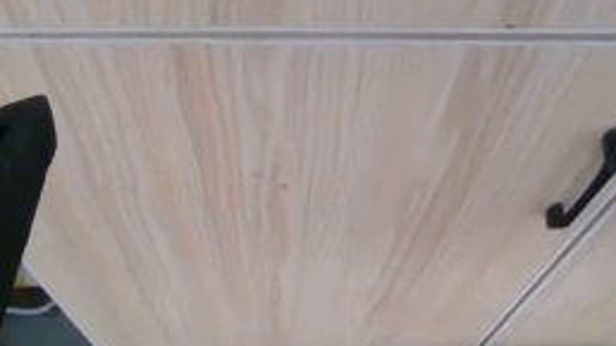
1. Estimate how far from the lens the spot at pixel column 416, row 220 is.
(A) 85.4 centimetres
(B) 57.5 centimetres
B
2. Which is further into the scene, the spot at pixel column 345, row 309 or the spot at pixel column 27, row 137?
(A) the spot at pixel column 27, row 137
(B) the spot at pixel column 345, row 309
B
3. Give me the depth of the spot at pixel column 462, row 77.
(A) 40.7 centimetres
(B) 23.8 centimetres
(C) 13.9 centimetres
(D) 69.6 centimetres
A
